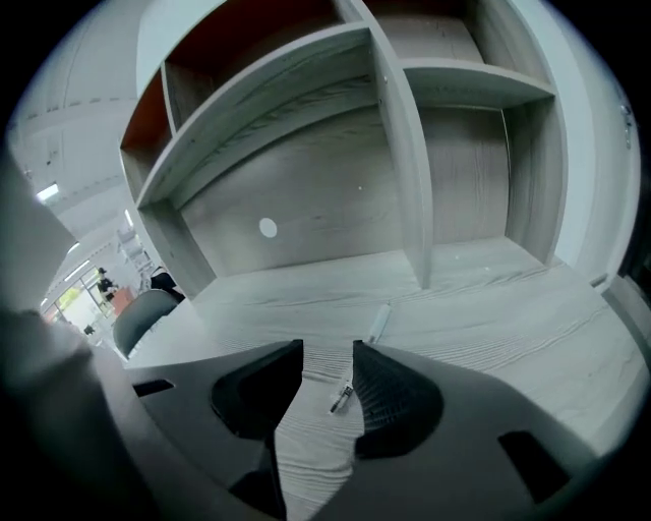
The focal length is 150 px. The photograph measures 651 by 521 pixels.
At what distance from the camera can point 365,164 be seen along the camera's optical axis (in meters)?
0.24

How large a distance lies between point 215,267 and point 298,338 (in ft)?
1.53

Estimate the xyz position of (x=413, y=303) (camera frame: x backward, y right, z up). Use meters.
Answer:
(-0.185, 0.115, -0.051)

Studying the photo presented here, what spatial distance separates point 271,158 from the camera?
0.26 m

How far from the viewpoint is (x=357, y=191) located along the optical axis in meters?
0.27

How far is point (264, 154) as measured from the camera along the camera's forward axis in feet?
0.85

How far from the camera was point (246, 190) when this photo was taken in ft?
1.02

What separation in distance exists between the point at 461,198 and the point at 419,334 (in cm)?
26.8

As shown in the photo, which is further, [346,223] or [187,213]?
[187,213]

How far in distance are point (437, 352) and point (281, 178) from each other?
1.228 ft

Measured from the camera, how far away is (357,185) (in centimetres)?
26.6

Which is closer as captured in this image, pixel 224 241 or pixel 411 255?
pixel 411 255

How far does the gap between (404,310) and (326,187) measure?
0.25m

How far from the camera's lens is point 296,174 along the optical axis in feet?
0.91

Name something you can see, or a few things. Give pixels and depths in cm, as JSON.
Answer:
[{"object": "slim pen", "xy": [380, 322], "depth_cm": 17.8}]

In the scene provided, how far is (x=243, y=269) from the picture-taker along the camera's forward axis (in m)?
0.45

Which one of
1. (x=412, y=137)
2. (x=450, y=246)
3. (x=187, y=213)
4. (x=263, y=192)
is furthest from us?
(x=187, y=213)

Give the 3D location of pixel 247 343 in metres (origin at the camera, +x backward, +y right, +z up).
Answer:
(-0.205, -0.121, -0.119)
